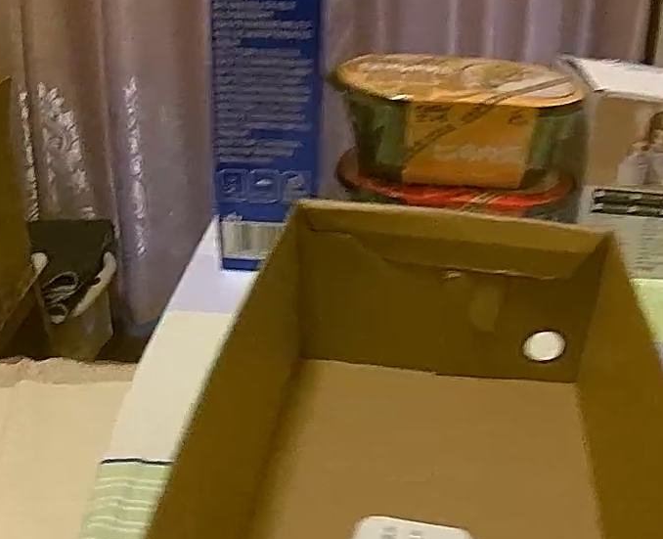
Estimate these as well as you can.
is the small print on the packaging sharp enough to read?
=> No, the image is too soft and blurry to read the small print.
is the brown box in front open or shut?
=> It's open at the top.
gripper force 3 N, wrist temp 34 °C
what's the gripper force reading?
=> 3 N
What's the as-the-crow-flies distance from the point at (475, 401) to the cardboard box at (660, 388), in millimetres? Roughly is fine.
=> 185
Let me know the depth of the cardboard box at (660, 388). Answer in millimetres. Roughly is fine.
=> 325
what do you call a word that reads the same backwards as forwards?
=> It's called a palindrome.
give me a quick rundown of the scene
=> A brown cardboard box sits on a table with a pale, green-striped cover, and a white object is partly visible inside it. Behind it are a tall blue package, some stacked containers with orange and red on them, and another box on the right. Mauve patterned curtains hang in the background.
